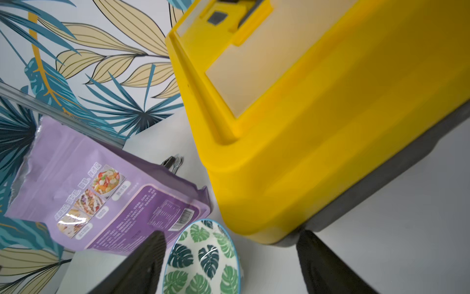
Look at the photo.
Quick question: up or down in the image to get the gripper away from the bowl located at (203, 265)?
A: down
B: up
B
Keeping the lilac pouch where it is, which way must the bowl located at (203, 265) be moved to reach it, right or left?
A: left
B: right
A
Would the gripper fingertips overshoot the lilac pouch given a forward move of 7cm?
A: Yes
B: No
B
